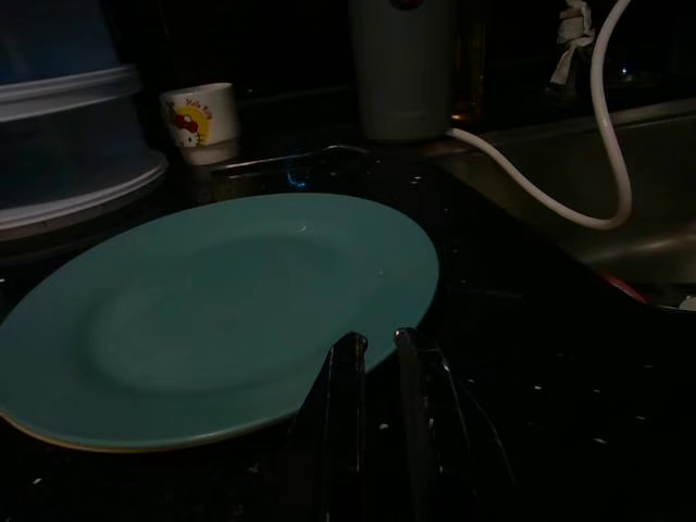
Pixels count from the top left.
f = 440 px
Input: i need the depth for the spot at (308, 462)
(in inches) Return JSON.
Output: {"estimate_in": 2.7}
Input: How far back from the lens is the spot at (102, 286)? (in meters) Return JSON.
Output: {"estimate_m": 0.258}
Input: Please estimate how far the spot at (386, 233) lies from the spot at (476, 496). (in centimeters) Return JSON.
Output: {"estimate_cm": 20.6}
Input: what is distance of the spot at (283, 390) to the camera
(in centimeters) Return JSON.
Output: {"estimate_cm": 15.9}
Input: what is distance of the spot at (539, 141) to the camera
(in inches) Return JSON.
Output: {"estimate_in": 21.4}
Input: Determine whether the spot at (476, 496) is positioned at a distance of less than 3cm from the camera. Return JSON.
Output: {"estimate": false}
